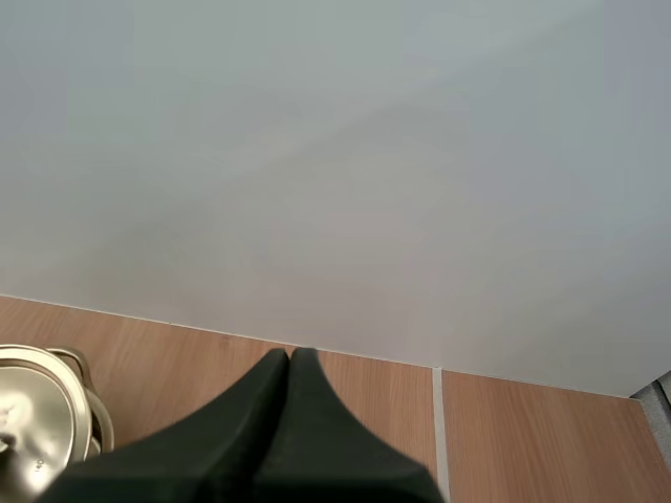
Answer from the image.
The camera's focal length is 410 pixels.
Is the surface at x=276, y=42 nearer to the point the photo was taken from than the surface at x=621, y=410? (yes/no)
yes
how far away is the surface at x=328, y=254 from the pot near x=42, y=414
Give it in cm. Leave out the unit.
28.1
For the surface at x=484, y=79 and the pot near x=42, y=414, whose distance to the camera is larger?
pot near x=42, y=414
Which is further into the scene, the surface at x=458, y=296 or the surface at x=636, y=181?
surface at x=458, y=296
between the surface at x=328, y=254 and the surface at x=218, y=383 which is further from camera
surface at x=218, y=383
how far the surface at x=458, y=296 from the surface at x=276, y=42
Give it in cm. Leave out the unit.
29.2
